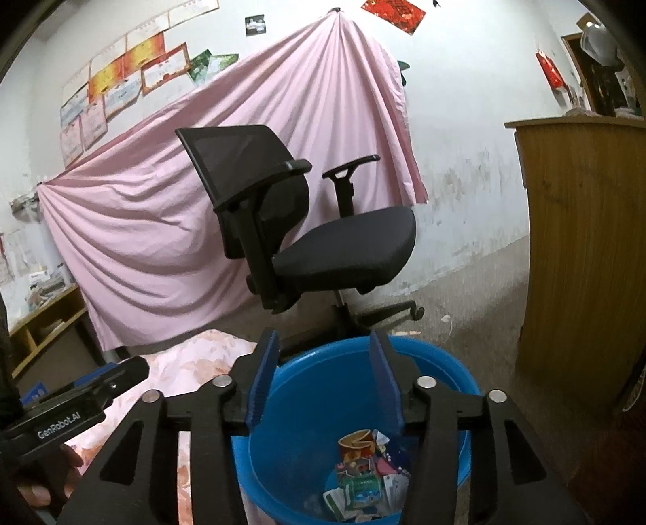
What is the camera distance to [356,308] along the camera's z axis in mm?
1061

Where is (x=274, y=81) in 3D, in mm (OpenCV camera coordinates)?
(-204, -776, 843)

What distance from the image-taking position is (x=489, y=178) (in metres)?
1.153

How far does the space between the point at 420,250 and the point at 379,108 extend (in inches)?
28.23

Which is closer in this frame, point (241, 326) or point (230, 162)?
point (230, 162)

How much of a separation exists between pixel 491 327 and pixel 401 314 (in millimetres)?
413

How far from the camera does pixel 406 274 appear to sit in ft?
4.012

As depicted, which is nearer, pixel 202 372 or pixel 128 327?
pixel 202 372

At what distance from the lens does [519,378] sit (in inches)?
21.47

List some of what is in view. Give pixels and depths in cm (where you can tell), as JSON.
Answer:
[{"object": "wrappers", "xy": [363, 481], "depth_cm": 31.1}, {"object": "bucket", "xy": [306, 416], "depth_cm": 31.9}, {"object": "wooden cabinet", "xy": [585, 250]}]

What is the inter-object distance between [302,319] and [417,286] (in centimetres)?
62.4

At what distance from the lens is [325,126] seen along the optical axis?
93.7 cm

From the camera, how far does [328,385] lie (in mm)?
337

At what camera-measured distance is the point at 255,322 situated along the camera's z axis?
1.163 metres

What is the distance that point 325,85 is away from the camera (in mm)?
881

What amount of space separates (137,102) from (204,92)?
0.420m

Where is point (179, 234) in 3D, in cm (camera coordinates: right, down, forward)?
(-60.1, -12.2, 92.0)

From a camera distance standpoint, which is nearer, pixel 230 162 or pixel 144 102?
pixel 230 162
